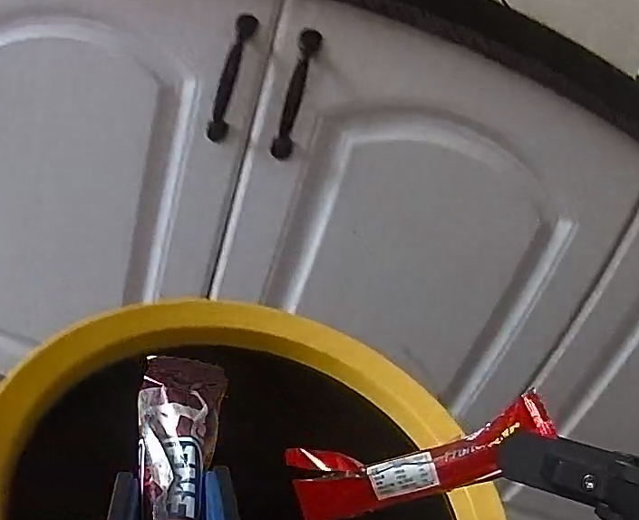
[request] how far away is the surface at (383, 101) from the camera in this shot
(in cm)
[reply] 50.2 centimeters
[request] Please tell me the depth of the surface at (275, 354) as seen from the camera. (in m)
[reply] 0.341 meters
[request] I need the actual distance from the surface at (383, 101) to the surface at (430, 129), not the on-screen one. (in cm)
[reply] 4.9 centimeters
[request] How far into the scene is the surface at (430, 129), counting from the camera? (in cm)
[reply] 51.0 centimeters
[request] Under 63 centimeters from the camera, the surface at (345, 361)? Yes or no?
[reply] yes
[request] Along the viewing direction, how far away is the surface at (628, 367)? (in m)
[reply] 0.610 meters
